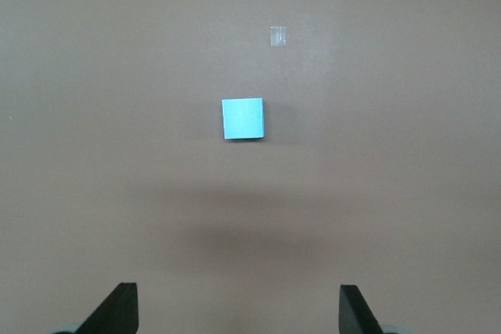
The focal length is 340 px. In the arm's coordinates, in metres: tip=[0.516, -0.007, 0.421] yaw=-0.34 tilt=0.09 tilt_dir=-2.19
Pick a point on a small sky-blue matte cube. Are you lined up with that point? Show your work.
Small sky-blue matte cube: pixel (244, 117)
Where the gripper would land: (262, 154)
Offset right in the picture ≈ -0.025 m
Offset up in the picture ≈ 0.064 m
Picture right, in the arm's axes = (cos(yaw), sin(yaw)) = (cos(-0.34), sin(-0.34)) = (0.943, -0.333)
Picture up, in the arm's axes = (-sin(yaw), cos(yaw)) = (0.333, 0.943)
Move = offset right × picture right + offset up × picture up = -0.025 × (0.943, -0.333) + 0.064 × (0.333, 0.943) = (-0.002, 0.069) m
Target = tip + move = (0.516, -0.007) + (-0.002, 0.069) = (0.514, 0.062) m
Length of the move = √((-0.002)² + 0.069²) = 0.069 m
Lined up (within 0.02 m)? 0.069 ≥ 0.02, so no
